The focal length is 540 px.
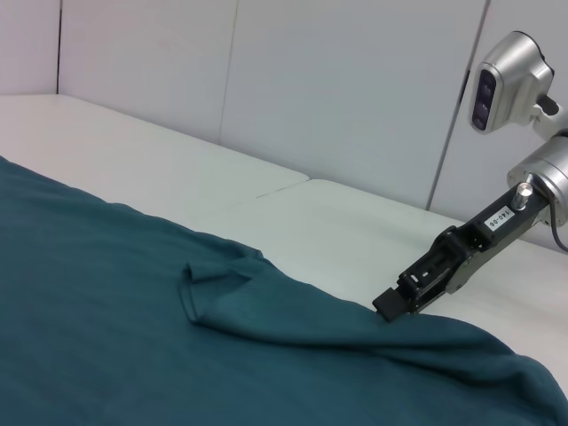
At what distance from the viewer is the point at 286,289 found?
0.462m

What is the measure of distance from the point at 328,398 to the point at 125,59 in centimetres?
84.4

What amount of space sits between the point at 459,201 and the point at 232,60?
1.429ft

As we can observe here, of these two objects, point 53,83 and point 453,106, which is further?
point 53,83

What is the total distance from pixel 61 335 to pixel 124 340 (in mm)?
40

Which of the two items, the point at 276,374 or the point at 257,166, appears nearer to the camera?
the point at 276,374

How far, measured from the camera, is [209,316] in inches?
16.06

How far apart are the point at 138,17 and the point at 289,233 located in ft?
1.916

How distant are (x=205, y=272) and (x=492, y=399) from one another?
24.0 centimetres

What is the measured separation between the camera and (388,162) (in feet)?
2.731

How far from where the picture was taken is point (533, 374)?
383mm

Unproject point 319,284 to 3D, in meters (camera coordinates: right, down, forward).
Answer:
(0.039, 0.064, 0.510)

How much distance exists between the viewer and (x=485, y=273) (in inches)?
24.32

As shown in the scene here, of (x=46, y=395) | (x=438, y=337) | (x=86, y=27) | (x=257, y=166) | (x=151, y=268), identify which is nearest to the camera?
(x=46, y=395)

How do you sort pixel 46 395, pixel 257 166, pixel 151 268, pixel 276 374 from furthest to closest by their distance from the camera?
1. pixel 257 166
2. pixel 151 268
3. pixel 276 374
4. pixel 46 395

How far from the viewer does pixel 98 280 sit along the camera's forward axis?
1.426 ft

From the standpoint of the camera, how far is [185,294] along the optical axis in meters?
0.436

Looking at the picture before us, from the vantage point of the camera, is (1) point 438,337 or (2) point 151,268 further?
(2) point 151,268

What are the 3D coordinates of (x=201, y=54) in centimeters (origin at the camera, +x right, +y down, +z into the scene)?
(-13.2, -28.1, 94.1)

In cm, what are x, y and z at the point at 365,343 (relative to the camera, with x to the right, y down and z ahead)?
(6.6, 9.5, 40.9)

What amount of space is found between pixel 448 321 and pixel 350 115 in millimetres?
480

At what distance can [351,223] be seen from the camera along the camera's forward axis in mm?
696

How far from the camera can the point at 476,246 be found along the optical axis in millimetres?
461
